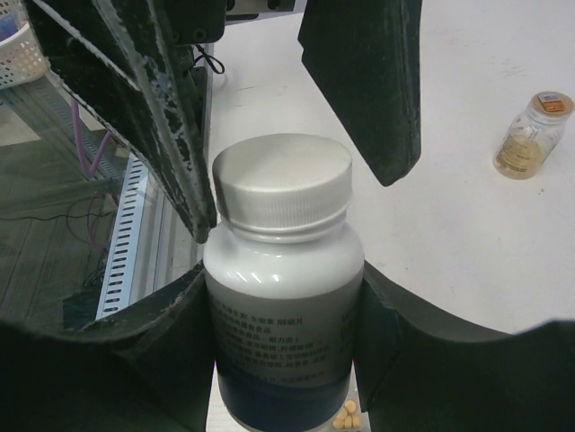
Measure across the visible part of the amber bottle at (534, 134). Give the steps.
Physical size ~ 5.3 cm
Endpoints: (515, 119), (553, 149)
Size in the image = sqrt((553 - 515)**2 + (149 - 119)**2) = 48 px
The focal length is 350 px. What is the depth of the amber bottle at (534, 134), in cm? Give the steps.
Depth = focal length * physical size / size in the image = 350 * 5.3 / 48 = 38.6 cm
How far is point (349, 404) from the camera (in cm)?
30.9
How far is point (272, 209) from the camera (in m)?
0.085
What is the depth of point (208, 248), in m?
0.104
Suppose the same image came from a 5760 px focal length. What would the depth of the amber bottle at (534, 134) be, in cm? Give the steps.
Depth = focal length * physical size / size in the image = 5760 * 5.3 / 48 = 636.0 cm
